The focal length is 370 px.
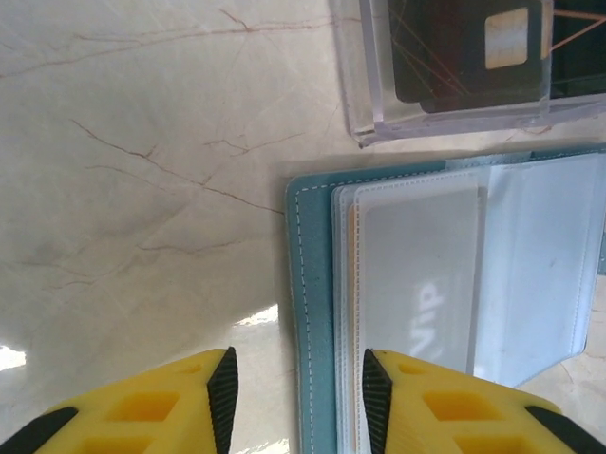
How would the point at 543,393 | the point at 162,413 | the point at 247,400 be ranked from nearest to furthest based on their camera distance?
the point at 162,413
the point at 247,400
the point at 543,393

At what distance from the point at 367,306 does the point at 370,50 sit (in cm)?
7.6

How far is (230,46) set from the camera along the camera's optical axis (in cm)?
9.0

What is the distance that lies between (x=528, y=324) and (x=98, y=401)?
0.165 m

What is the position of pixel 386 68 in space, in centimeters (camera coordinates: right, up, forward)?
(2.5, 4.7, 11.1)

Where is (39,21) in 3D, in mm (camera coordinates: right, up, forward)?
(-52, 41, 73)

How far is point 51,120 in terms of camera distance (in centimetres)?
7.7

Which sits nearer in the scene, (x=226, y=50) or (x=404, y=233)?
(x=226, y=50)

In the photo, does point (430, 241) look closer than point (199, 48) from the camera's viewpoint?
No

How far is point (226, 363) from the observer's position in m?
0.081

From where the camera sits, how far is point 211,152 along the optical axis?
9.3cm

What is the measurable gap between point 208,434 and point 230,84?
0.077 metres

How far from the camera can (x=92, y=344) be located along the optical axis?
9.0 cm

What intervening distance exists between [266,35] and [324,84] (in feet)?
0.065

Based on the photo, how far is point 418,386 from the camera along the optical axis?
70 mm

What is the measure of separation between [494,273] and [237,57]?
11.9 centimetres

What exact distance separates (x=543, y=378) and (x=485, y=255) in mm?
101

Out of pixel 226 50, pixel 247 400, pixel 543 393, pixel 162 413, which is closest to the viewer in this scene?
pixel 162 413

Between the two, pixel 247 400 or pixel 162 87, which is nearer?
pixel 162 87

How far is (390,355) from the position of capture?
0.084 m

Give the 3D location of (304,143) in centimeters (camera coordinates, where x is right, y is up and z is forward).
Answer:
(0.0, 2.3, 10.4)

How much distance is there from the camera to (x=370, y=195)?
109 millimetres

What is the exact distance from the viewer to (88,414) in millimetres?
60
